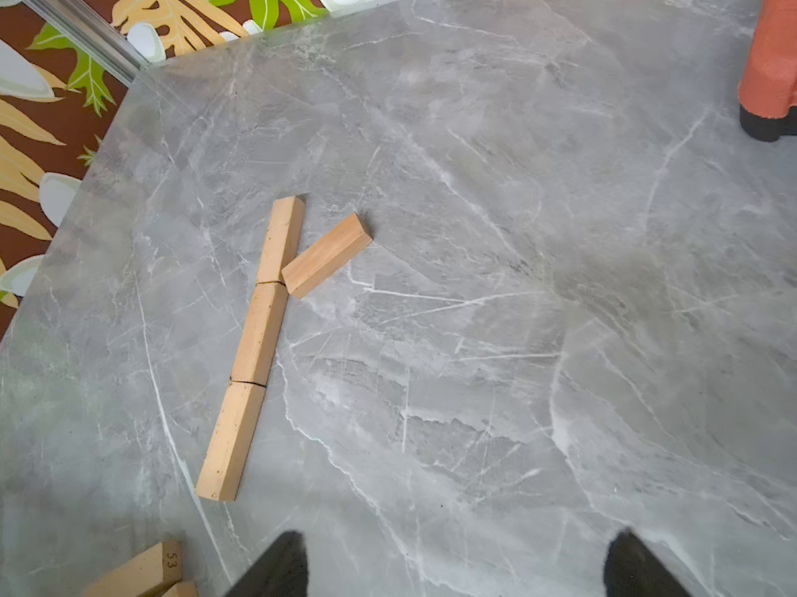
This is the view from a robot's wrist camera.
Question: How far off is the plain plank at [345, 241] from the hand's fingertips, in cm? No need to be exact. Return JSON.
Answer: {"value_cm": 28}

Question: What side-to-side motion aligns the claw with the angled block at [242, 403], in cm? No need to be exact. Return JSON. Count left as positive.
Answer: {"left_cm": 15}

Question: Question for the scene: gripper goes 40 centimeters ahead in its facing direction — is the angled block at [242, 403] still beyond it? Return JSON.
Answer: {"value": false}

